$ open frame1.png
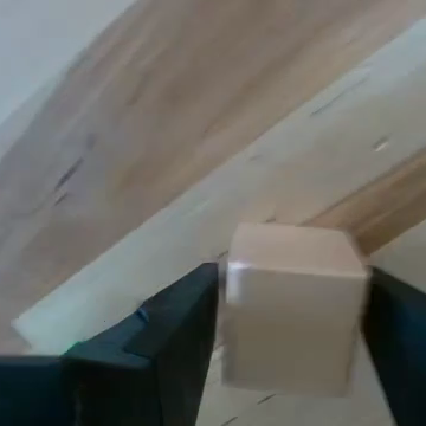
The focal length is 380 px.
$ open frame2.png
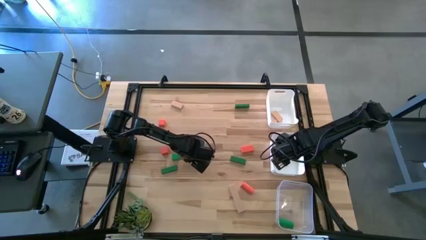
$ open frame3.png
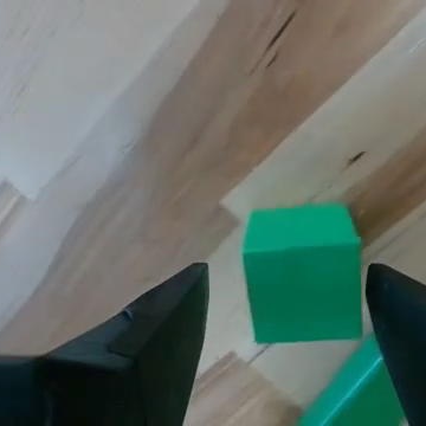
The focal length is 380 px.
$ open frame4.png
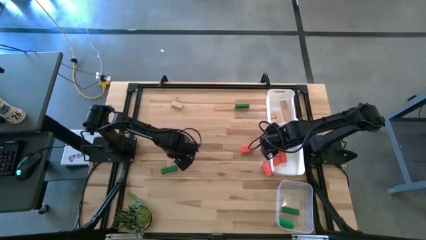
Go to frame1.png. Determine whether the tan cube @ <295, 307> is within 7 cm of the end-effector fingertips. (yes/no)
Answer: Yes
